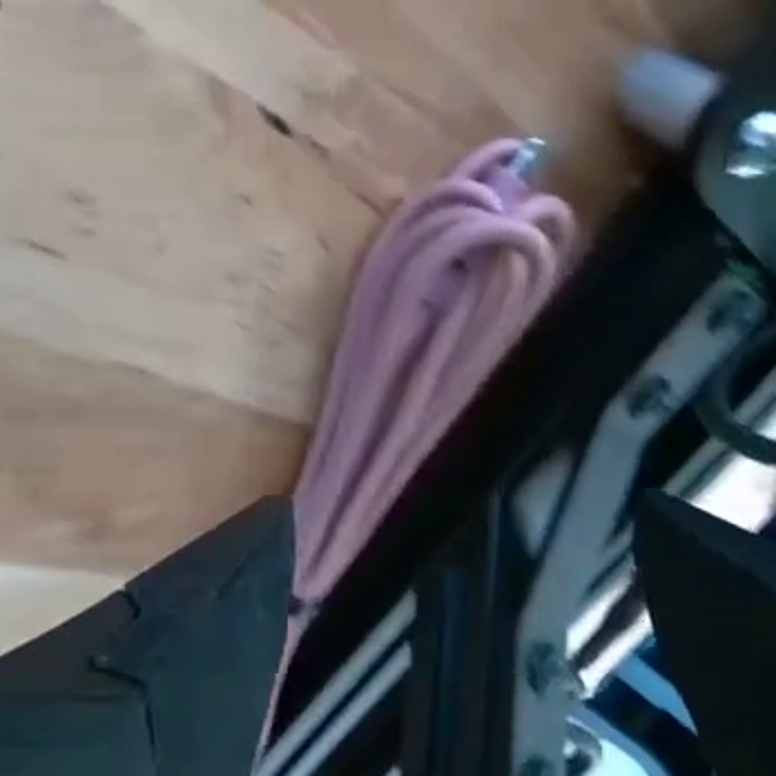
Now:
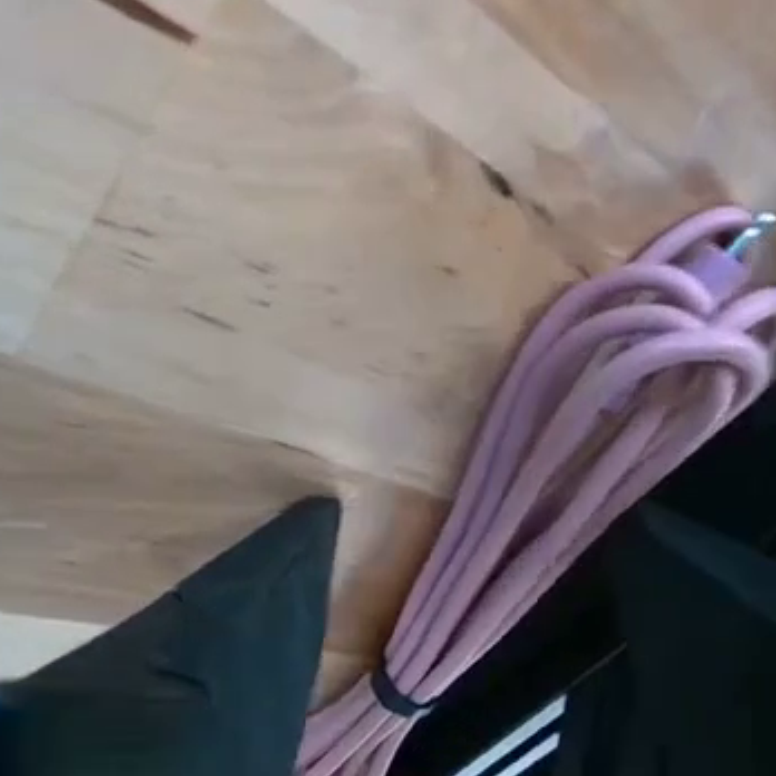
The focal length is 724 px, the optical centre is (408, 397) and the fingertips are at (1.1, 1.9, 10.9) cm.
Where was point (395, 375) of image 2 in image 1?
[219, 298]
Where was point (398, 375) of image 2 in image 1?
[221, 298]
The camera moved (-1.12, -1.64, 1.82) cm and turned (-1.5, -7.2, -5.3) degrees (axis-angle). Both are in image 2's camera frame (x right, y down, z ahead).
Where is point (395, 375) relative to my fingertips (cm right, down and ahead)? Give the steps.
In image 1: (219, 298)
Lens distortion: small
Without the rotation = (219, 298) rotated by (1.5, 7.2, 5.3) degrees = (323, 269)
Parallax in y = 269 - 375 = -106 px
Pixels from centre = 269 - 397 = -128 px
Depth = (focal length × move down - pixels from centre × move ahead) / parallax = (724 × (-1.64) - (-128) × 1.82) / (-106) = (-1187.36 - (-232.96)) / (-106) = -954.4 / (-106) = 9.0 cm
Right of the camera = (x - centre x) × depth / focal length = (395 - 408) × 9.0 / 724 = -0.2 cm
Down from the camera = (y - centre y) × depth / focal length = (375 - 397) × 9.0 / 724 = -0.3 cm
Offset = (right, down, depth) - fingertips = (-0.2, -0.3, 9.0) - (1.1, 1.9, 10.9) = (-1.3, -2.2, -1.9) cm
Between the fingers? no
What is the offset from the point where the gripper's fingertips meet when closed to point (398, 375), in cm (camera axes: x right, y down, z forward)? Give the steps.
In image 1: (221, 298)
Lens distortion: small
Without the rotation = (221, 298) rotated by (1.5, 7.2, 5.3) degrees = (325, 269)
Parallax in y = 269 - 375 = -106 px
Pixels from centre = 269 - 397 = -128 px
Depth = (focal length × move down - pixels from centre × move ahead) / parallax = (724 × (-1.64) - (-128) × 1.82) / (-106) = (-1187.36 - (-232.96)) / (-106) = -954.4 / (-106) = 9.0 cm
Right of the camera = (x - centre x) × depth / focal length = (398 - 408) × 9.0 / 724 = -0.1 cm
Down from the camera = (y - centre y) × depth / focal length = (375 - 397) × 9.0 / 724 = -0.3 cm
Offset = (right, down, depth) - fingertips = (-0.1, -0.3, 9.0) - (1.1, 1.9, 10.9) = (-1.2, -2.2, -1.9) cm
Between the fingers? no
